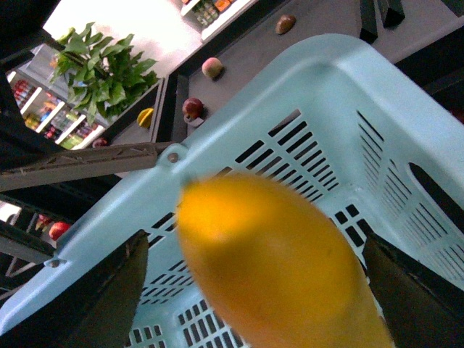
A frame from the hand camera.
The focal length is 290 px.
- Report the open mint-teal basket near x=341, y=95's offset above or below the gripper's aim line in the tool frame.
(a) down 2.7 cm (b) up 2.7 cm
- (b)
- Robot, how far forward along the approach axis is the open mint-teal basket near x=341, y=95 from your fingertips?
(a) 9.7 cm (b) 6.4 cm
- (a)
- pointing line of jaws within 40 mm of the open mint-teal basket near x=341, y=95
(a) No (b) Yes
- (a)
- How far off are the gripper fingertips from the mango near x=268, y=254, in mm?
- 9 mm
